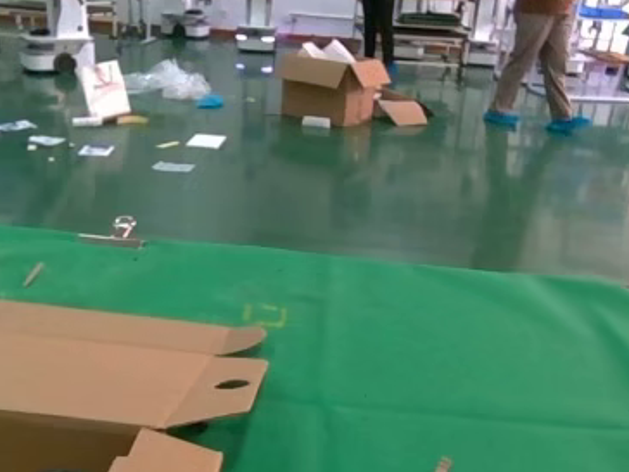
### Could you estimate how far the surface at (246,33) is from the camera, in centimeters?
I'd say 602.1 cm.

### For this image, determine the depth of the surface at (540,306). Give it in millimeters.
It's about 678 mm away.

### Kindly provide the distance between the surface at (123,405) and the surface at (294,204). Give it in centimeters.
Approximately 263.8 cm.

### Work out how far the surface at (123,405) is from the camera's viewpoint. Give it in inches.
Somewhere near 16.5 in.

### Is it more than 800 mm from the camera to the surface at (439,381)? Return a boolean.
false

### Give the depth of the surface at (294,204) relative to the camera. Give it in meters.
Maybe 3.046 m.

